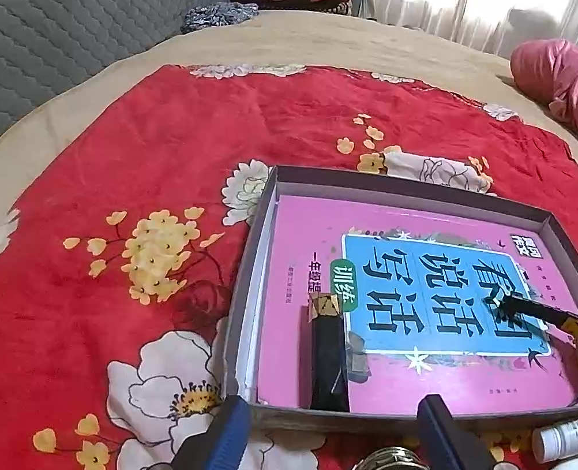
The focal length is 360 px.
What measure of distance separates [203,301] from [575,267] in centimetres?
33.9

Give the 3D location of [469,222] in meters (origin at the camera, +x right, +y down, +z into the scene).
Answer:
(0.181, -0.019, 0.327)

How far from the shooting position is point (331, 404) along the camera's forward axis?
0.552 ft

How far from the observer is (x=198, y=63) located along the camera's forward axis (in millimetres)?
685

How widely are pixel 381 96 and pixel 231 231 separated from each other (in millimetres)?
387

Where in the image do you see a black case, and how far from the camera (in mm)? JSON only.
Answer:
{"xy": [329, 363], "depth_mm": 184}

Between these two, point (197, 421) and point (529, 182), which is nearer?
point (197, 421)

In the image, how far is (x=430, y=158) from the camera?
1.266 feet

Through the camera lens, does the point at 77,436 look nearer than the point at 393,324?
Yes

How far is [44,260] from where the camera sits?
25.3 cm

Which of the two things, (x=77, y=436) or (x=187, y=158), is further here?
(x=187, y=158)

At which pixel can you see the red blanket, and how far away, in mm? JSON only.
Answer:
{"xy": [52, 311], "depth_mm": 222}

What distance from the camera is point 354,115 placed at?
45.5 cm

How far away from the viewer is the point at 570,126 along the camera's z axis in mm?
711

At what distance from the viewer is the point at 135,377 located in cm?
18.4

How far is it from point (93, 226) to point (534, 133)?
701 mm

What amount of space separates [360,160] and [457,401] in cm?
27.4

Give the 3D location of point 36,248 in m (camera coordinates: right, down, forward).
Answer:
(-0.228, -0.002, 0.261)

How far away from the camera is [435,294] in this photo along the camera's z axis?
251 millimetres
